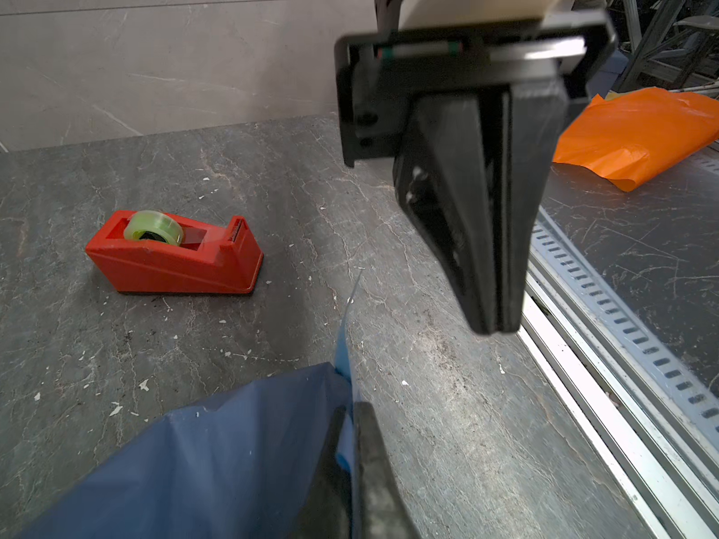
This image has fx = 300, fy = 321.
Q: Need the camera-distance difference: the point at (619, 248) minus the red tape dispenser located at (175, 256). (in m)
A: 0.086 meters
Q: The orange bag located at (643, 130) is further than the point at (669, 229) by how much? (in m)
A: 0.073 meters
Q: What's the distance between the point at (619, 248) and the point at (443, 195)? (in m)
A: 0.412 meters
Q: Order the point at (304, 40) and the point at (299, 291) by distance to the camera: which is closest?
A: The point at (299, 291)
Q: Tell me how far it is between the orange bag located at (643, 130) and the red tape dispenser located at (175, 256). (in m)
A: 0.681 meters
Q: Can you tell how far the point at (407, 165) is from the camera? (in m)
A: 0.101 meters
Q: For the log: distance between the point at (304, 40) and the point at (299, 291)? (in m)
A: 0.539 meters
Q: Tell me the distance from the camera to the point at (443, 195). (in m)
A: 0.094 meters
